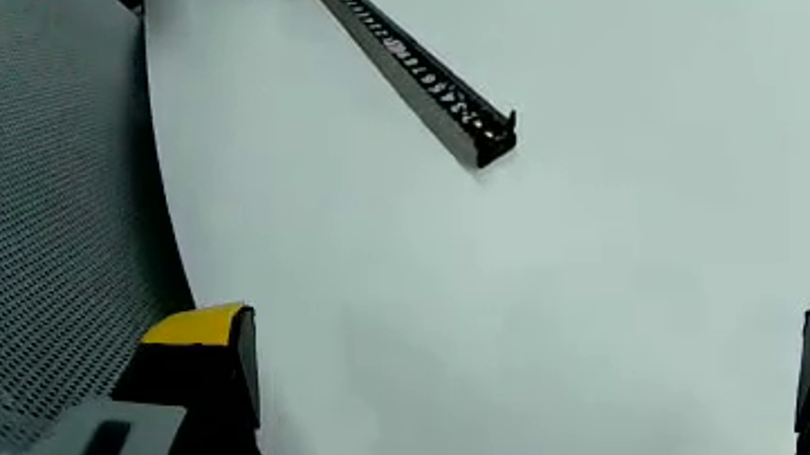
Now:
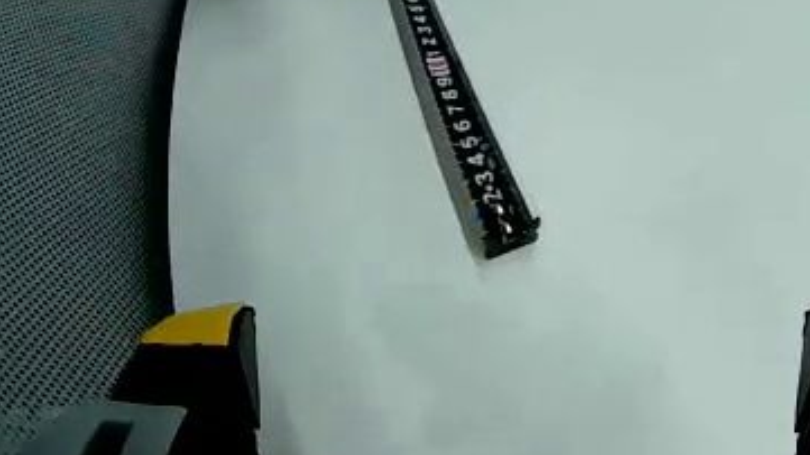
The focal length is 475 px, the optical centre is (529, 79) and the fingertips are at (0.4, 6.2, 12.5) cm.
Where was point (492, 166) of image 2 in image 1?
[462, 99]
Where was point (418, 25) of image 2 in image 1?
[368, 24]
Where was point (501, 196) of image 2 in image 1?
[476, 115]
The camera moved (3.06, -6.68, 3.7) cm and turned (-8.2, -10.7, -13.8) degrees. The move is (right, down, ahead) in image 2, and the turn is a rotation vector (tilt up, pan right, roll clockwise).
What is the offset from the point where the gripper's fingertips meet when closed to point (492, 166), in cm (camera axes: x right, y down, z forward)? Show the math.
Match in image 1: (462, 99)
Lens distortion: small
Without the rotation = (462, 99) rotated by (8.2, 10.7, 13.8) degrees = (556, 26)
Shift in y = 26 - 166 = -140 px
Pixels from centre = 26 - 79 = -53 px
Depth = (focal length × move down - pixels from centre × move ahead) / shift = (475 × (-6.68) - (-53) × 3.7) / (-140) = (-3173 - (-196.1)) / (-140) = -2976.9 / (-140) = 21.3 cm
Right of the camera = (x - centre x) × depth / focal length = (492 - 529) × 21.3 / 475 = -1.7 cm
Down from the camera = (y - centre y) × depth / focal length = (166 - 79) × 21.3 / 475 = 3.9 cm
From the fingertips = (right, down, depth) - fingertips = (-1.7, 3.9, 21.3) - (0.4, 6.2, 12.5) = (-2.1, -2.3, 8.8) cm
If I closed now, would that point be between the fingertips? no
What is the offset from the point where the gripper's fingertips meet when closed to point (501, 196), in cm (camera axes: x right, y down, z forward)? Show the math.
Match in image 1: (476, 115)
Lens distortion: small
Without the rotation = (476, 115) rotated by (8.2, 10.7, 13.8) degrees = (565, 44)
Shift in y = 44 - 196 = -152 px
Pixels from centre = 44 - 79 = -35 px
Depth = (focal length × move down - pixels from centre × move ahead) / shift = (475 × (-6.68) - (-35) × 3.7) / (-152) = (-3173 - (-129.5)) / (-152) = -3043.5 / (-152) = 20.0 cm
Right of the camera = (x - centre x) × depth / focal length = (501 - 529) × 20.0 / 475 = -1.2 cm
Down from the camera = (y - centre y) × depth / focal length = (196 - 79) × 20.0 / 475 = 4.9 cm
From the fingertips = (right, down, depth) - fingertips = (-1.2, 4.9, 20.0) - (0.4, 6.2, 12.5) = (-1.6, -1.3, 7.5) cm
If I closed now, would that point be between the fingertips? no
